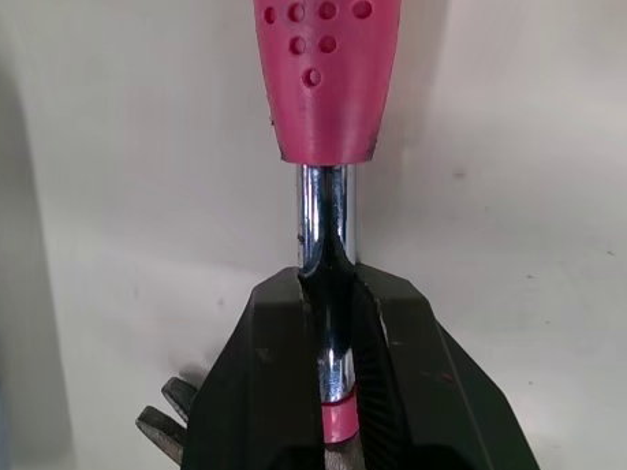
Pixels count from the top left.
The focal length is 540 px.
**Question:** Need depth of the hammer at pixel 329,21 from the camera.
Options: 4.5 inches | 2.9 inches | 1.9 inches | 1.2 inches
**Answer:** 2.9 inches

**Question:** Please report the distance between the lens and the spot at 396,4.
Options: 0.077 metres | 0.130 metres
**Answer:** 0.077 metres

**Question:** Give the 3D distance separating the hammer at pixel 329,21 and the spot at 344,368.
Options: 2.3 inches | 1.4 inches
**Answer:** 2.3 inches

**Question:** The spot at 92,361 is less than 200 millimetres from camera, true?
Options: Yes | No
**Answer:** Yes

